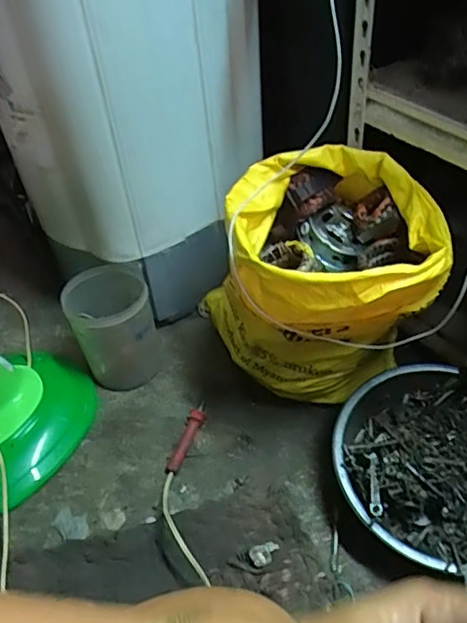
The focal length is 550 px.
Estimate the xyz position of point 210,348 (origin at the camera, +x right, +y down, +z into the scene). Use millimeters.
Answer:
(-42, 68, 1004)

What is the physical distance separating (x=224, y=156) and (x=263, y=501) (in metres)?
0.63

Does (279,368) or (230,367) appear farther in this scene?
(230,367)

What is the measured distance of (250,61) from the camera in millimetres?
888

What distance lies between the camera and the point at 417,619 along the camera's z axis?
0.23 meters

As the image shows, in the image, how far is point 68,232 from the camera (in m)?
1.01

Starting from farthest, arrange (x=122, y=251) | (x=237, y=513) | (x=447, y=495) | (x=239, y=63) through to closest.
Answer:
(x=122, y=251) → (x=239, y=63) → (x=237, y=513) → (x=447, y=495)

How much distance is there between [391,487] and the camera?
67.5 cm

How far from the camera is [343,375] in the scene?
2.748 ft

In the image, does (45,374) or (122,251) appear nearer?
(45,374)

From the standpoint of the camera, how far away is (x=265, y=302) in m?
0.69

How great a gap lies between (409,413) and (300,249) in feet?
1.01

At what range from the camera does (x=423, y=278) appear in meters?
0.62

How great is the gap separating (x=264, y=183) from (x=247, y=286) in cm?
15.4

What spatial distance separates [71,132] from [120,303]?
0.936 feet

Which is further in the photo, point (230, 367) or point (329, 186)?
point (230, 367)

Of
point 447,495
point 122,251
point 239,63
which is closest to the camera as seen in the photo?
point 447,495

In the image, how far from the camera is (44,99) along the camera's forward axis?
0.79m

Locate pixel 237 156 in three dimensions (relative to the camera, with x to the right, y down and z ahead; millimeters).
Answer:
(9, -299, 1064)

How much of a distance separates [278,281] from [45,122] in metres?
0.45

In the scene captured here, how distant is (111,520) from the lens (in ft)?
2.62

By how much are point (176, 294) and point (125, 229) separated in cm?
17.5

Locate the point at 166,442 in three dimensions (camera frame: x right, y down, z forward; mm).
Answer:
(-110, 214, 902)
